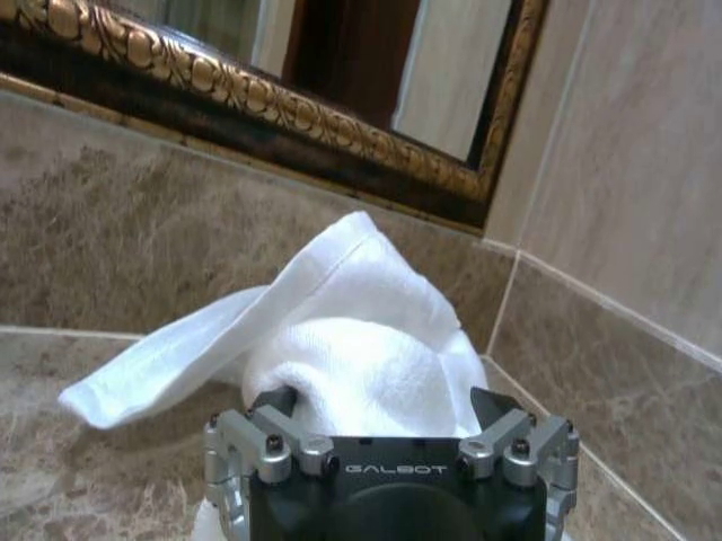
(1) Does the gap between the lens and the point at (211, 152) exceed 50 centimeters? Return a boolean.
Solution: false
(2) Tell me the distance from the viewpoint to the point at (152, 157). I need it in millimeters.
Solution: 252 millimeters
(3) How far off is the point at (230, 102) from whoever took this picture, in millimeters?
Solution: 262 millimeters
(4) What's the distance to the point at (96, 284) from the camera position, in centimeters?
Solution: 25.5 centimeters
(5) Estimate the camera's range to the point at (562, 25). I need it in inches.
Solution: 16.9 inches
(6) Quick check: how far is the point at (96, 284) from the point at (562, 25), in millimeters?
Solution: 505 millimeters
